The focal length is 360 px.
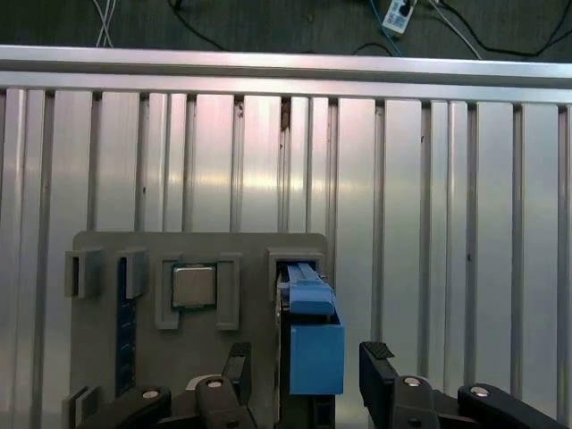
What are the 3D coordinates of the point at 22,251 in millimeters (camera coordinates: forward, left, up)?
(293, 218, -28)

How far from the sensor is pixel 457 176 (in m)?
0.301

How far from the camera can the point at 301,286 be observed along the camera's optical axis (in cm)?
14.3

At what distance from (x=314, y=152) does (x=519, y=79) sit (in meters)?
0.189

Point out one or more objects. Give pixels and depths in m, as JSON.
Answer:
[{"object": "blue strip", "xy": [126, 332], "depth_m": 0.269}, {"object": "square chip", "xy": [194, 286], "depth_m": 0.276}]

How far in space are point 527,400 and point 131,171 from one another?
38.5 centimetres

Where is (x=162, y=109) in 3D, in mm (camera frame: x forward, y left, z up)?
(298, 103, 92)

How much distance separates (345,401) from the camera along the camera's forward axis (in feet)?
0.959

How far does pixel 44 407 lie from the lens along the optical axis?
0.288 metres

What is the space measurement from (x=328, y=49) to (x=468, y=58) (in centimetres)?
47.1

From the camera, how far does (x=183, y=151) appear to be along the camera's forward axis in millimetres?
297

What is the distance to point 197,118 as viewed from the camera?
11.74 inches

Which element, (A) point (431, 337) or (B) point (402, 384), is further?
(A) point (431, 337)

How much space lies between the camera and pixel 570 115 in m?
0.303

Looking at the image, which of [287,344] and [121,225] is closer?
[287,344]

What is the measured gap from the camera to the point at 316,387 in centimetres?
13.4

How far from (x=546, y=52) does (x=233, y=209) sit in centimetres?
139.2
